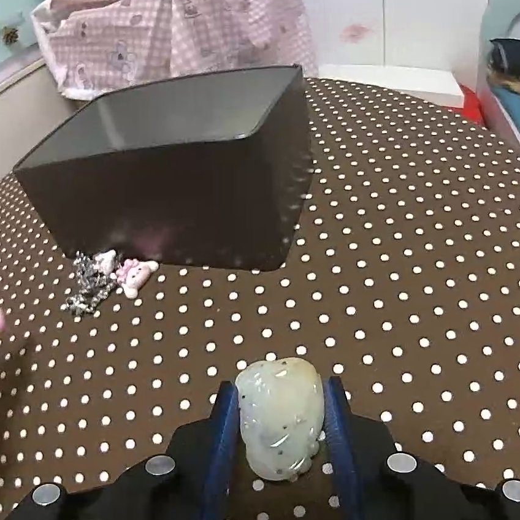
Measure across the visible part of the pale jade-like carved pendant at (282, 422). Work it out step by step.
Physical size ≈ 4.0 cm
Edge pixels: (276, 360), (289, 481)
Size in the image = √((289 - 276)² + (481 - 360)²) = 122 px
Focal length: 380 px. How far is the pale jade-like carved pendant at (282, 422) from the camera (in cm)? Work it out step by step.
Distance from the camera = focal length × physical size / size in the image = 380 × 4.0 / 122 = 12.5 cm
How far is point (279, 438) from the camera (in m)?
0.113
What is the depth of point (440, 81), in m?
1.091
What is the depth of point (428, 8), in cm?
100.9
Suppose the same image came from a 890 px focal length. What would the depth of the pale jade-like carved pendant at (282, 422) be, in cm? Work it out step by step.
Distance from the camera = focal length × physical size / size in the image = 890 × 4.0 / 122 = 29.2 cm
